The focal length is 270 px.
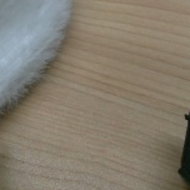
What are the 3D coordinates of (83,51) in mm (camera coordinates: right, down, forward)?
(-6, -20, 130)

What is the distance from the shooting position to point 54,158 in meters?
0.100

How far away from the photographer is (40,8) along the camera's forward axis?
124mm

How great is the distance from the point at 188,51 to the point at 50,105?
7.1 cm

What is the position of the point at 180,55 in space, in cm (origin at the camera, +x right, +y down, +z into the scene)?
(4.0, -1.8, 13.4)

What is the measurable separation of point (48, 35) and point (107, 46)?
0.030 metres

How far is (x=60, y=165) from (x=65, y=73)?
0.043m

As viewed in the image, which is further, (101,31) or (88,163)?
(101,31)

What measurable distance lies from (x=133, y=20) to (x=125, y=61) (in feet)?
0.094

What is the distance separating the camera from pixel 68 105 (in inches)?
4.45

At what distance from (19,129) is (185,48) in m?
0.087

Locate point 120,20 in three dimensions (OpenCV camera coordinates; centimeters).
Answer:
(1.3, -3.8, 14.4)

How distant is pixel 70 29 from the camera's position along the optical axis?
0.138m

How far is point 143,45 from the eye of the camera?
0.136 metres

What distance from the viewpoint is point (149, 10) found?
0.151 metres

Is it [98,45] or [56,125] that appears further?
[98,45]

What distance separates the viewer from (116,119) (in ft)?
0.366

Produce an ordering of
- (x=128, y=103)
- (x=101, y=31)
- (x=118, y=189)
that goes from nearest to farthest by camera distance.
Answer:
(x=118, y=189)
(x=128, y=103)
(x=101, y=31)

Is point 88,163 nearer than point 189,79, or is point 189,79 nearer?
point 88,163

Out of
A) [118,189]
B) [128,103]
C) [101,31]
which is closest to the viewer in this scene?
[118,189]

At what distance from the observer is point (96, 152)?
0.103 metres

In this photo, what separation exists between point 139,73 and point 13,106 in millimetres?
58

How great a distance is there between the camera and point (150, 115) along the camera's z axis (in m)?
0.114
